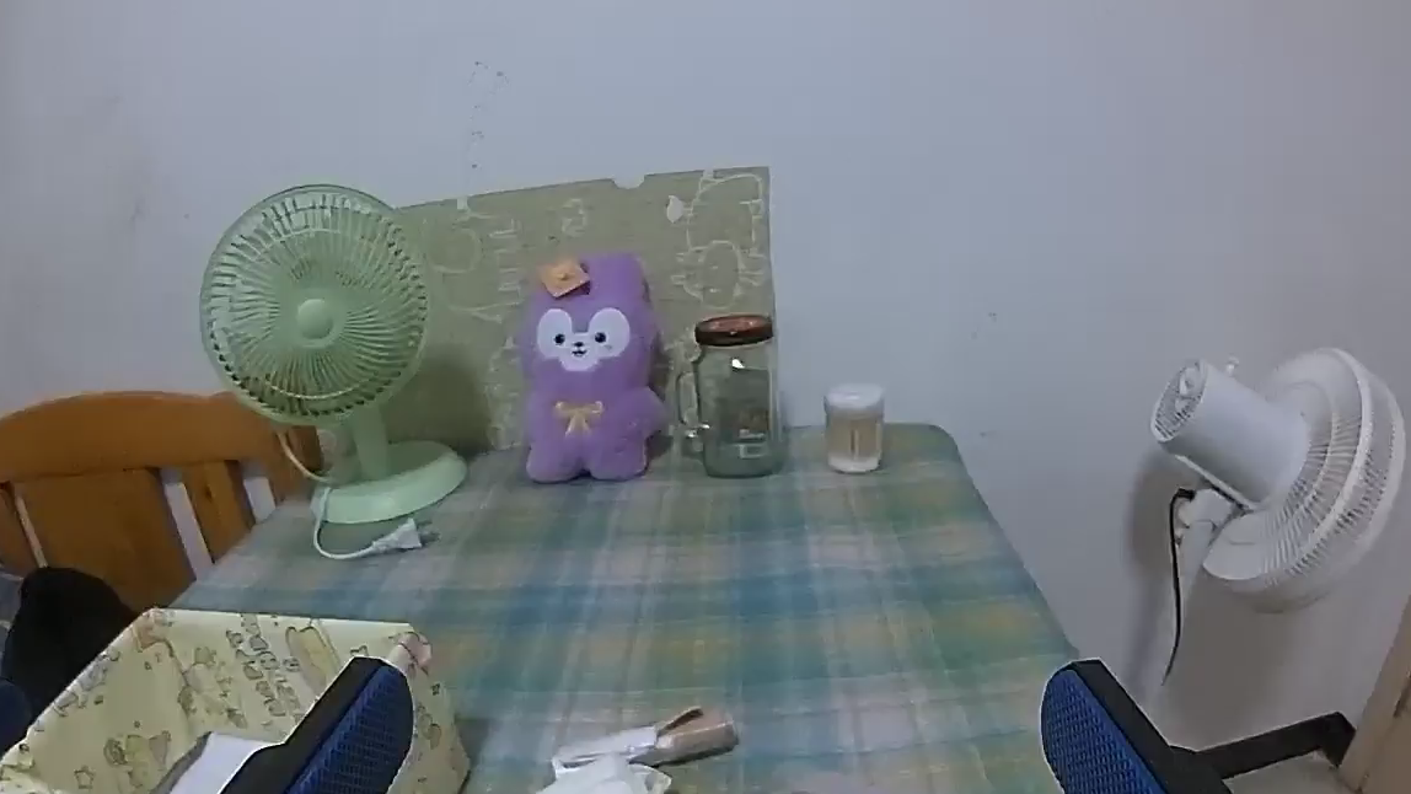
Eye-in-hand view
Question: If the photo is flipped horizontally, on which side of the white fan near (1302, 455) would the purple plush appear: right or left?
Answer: right

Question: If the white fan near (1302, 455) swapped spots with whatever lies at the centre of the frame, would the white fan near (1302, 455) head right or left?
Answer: left

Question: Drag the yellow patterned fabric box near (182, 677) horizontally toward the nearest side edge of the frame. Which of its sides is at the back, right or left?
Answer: right

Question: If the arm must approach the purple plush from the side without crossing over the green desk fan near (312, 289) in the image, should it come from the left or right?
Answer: right

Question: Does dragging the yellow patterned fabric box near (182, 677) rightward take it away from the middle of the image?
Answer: no

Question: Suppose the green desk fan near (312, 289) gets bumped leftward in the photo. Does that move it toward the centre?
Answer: no

